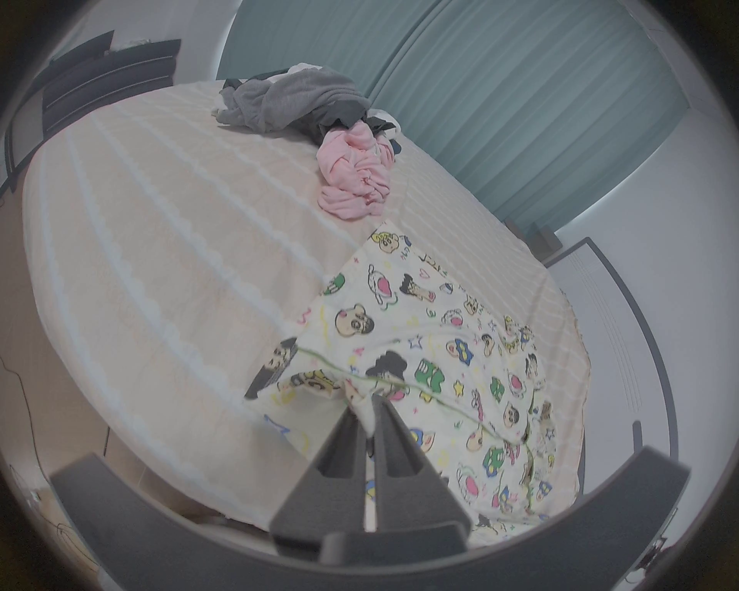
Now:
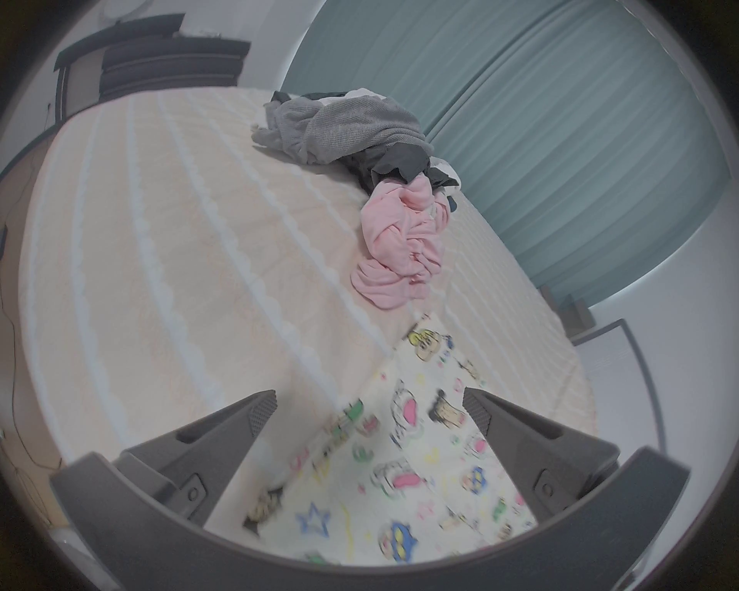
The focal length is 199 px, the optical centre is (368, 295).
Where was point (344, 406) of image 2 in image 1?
[330, 279]
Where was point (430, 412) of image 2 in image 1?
[401, 288]
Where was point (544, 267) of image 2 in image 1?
[505, 200]
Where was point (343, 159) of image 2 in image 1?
[294, 123]
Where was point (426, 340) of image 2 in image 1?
[386, 240]
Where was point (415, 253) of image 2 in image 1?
[364, 178]
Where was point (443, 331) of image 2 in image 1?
[400, 233]
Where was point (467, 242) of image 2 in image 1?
[418, 178]
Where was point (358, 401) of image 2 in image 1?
[340, 274]
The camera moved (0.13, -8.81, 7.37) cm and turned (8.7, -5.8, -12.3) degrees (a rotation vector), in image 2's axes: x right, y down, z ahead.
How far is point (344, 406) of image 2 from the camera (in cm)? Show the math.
Match in image 1: (330, 279)
Lens distortion: too large to triangulate
Estimated depth ≈ 16.3 cm
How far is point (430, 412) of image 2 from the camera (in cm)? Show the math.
Match in image 1: (401, 288)
Lens distortion: too large to triangulate
Estimated depth ≈ 20.1 cm
